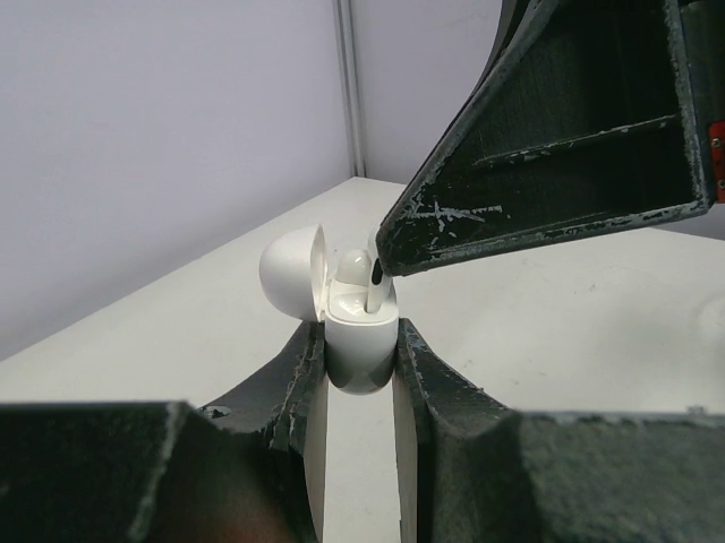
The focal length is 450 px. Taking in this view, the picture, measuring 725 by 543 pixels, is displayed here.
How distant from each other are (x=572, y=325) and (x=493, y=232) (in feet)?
1.386

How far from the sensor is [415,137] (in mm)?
883

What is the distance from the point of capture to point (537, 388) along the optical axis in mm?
416

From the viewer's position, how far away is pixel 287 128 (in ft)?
2.678

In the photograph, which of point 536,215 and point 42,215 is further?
point 42,215

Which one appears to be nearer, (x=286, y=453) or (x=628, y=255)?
(x=286, y=453)

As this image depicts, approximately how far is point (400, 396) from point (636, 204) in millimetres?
79

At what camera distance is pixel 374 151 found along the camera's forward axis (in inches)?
37.84

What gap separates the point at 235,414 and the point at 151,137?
658 millimetres

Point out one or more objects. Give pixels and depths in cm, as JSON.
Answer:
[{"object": "white charging case", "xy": [360, 360], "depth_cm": 11.9}]

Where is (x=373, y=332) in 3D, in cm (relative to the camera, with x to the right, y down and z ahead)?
(0.3, 1.5, 11.5)

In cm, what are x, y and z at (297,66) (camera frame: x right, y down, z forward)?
(-11.9, -38.0, 79.9)

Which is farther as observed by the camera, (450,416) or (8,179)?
(8,179)

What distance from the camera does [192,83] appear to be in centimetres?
65.3

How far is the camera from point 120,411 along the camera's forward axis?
0.034 meters

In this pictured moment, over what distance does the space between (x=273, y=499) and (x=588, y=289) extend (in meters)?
0.558

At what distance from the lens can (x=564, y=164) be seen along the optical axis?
0.115m

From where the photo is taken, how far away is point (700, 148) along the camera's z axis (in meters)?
0.103
